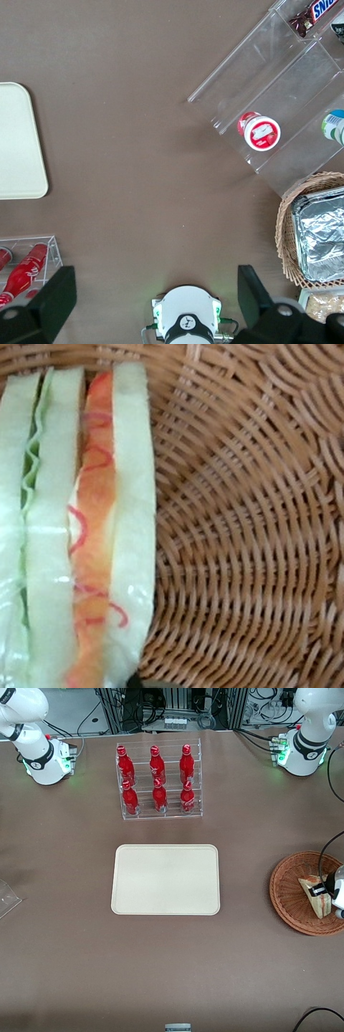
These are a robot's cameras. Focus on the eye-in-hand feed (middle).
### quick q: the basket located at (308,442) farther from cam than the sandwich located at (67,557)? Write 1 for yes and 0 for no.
1

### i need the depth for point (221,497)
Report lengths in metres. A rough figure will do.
0.21 metres

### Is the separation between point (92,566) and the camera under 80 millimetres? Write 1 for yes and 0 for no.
0

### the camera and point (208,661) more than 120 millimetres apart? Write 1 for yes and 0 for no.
1

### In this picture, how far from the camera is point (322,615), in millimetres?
232 millimetres

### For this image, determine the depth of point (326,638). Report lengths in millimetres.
233 millimetres

